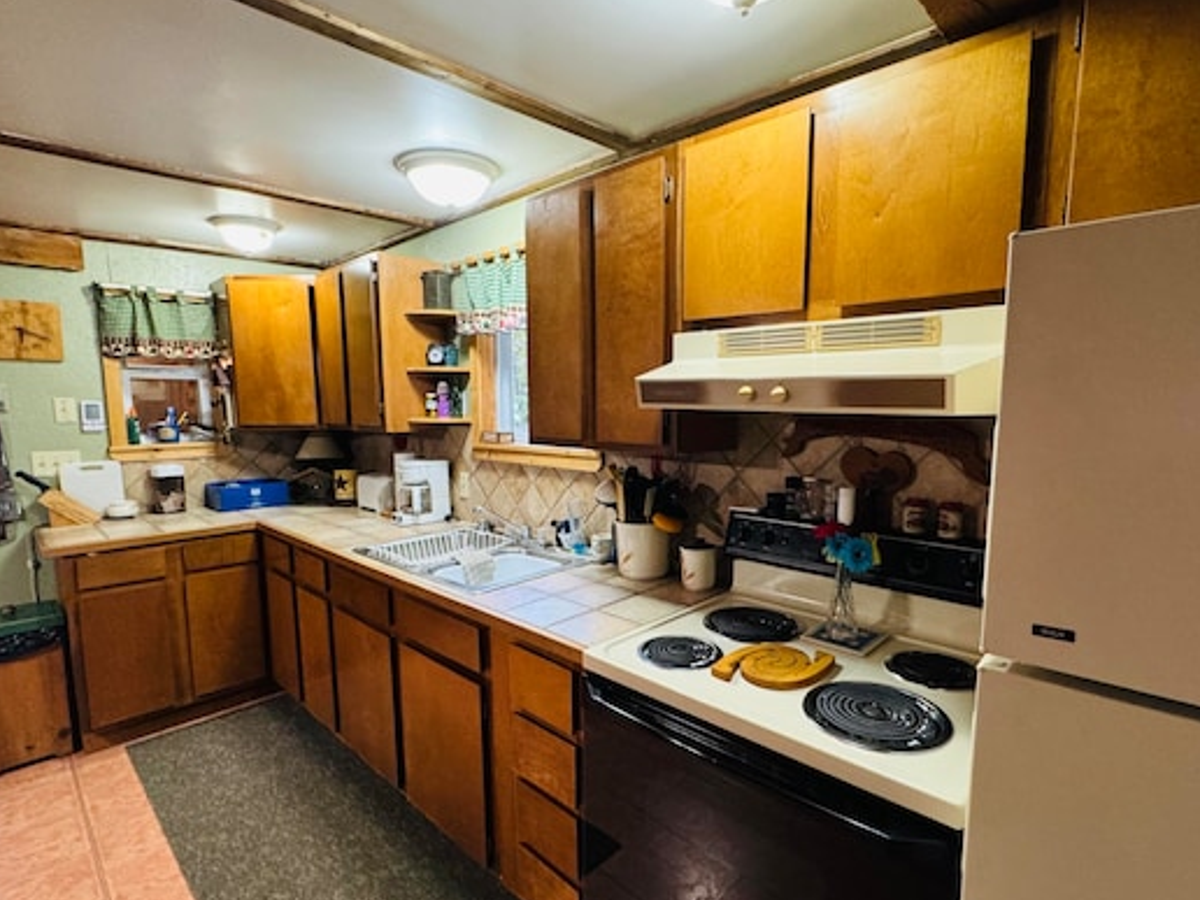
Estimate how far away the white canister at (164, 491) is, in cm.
322.9
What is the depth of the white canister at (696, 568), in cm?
187.7
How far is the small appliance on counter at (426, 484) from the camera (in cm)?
295.7
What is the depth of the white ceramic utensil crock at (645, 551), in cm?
199.7
